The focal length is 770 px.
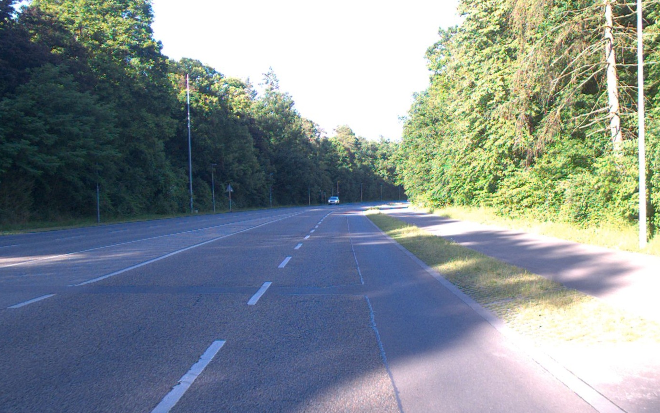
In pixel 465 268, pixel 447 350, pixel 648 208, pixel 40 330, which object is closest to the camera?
pixel 447 350

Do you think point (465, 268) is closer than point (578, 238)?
Yes

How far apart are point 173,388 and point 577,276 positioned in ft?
33.9

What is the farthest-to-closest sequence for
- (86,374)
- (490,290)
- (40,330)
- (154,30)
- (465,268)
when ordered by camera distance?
(154,30) > (465,268) > (490,290) > (40,330) > (86,374)

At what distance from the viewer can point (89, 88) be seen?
178 feet

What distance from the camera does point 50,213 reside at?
4930cm

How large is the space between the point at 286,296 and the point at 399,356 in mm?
4853

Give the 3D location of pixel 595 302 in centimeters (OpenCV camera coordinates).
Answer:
(382, 133, 1105)

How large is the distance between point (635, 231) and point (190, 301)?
53.3 ft

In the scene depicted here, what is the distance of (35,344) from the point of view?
329 inches

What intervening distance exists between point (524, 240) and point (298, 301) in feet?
52.1

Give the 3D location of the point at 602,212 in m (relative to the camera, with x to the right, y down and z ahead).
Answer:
(9.64, 0.21, 27.02)

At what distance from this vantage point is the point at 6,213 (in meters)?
43.1

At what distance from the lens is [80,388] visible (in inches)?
250

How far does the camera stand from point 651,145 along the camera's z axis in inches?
944

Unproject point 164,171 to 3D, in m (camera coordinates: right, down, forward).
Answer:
(-14.64, -2.95, 69.19)

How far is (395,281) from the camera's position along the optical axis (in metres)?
14.7

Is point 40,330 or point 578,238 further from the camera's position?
point 578,238

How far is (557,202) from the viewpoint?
33881mm

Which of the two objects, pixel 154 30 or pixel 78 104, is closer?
pixel 78 104

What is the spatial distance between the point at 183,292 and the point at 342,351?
548cm

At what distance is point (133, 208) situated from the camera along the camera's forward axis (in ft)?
208

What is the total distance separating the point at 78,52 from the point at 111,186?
32.7ft
